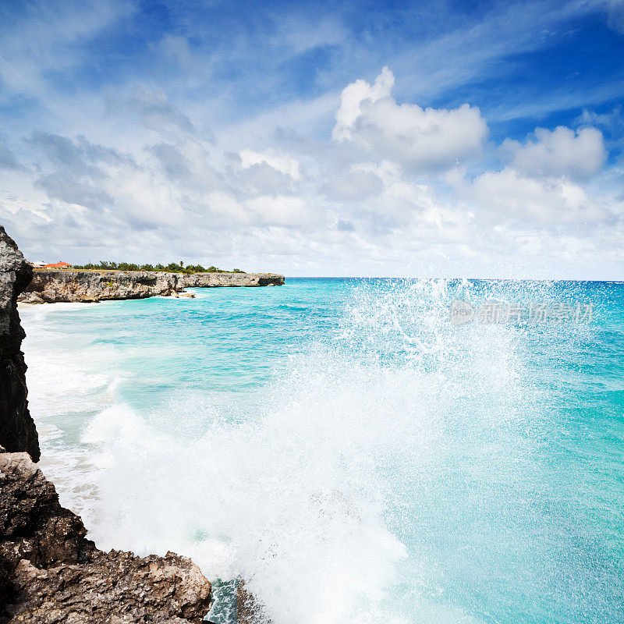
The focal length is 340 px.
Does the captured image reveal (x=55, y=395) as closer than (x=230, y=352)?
Yes

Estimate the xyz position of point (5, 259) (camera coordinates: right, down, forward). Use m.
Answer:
(-4.31, -0.74, 4.78)

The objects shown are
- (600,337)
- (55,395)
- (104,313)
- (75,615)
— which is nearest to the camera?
(75,615)

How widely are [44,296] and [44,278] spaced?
2520 mm

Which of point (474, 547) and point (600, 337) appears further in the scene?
point (600, 337)

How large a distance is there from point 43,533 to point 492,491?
280 inches

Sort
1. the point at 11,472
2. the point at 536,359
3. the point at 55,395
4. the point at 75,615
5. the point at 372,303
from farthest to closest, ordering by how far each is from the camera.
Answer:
the point at 372,303, the point at 536,359, the point at 55,395, the point at 11,472, the point at 75,615

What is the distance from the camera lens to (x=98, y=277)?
5088 centimetres

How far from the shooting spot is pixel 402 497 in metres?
6.32

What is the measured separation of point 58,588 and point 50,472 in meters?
5.16

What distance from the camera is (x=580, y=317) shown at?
35.7m

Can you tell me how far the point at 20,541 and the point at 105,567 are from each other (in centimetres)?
76

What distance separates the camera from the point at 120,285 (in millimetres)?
53844

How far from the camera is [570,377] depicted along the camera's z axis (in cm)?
1369

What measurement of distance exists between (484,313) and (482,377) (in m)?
19.1

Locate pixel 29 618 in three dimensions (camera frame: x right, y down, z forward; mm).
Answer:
(-1950, 2116, 2344)

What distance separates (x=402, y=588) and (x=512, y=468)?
14.4ft

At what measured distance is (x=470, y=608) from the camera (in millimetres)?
4387

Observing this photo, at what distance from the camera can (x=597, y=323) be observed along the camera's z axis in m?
30.8

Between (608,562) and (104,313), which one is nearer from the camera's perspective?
(608,562)

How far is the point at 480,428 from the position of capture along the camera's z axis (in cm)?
920

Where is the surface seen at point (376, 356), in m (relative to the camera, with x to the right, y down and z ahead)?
(3.02, 2.07, 15.97)

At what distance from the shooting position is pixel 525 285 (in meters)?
66.1
